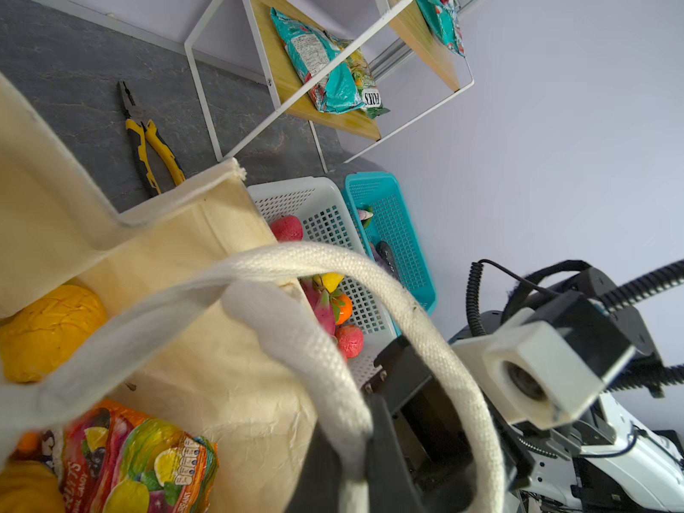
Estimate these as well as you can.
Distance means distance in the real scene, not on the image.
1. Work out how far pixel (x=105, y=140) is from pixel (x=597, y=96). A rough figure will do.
Looks like 0.83 m.
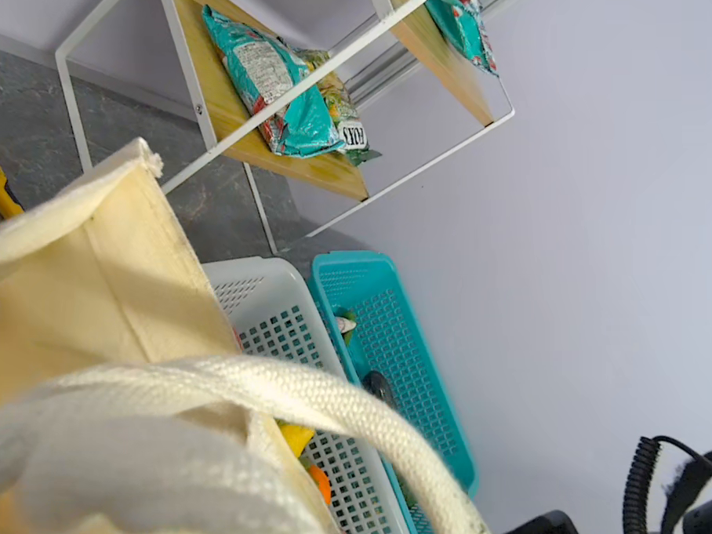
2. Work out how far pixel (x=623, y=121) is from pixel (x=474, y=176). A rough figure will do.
Looks like 0.20 m.
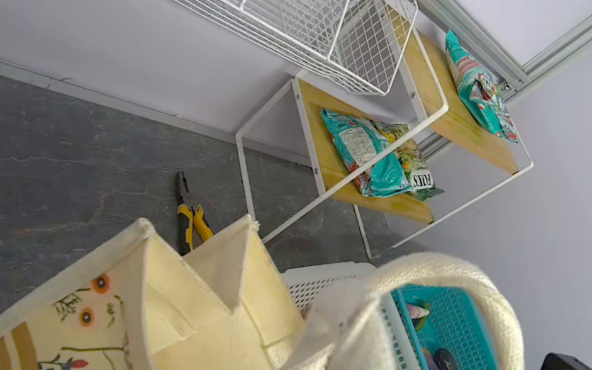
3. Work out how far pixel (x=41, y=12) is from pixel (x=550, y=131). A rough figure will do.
Looks like 0.84 m.
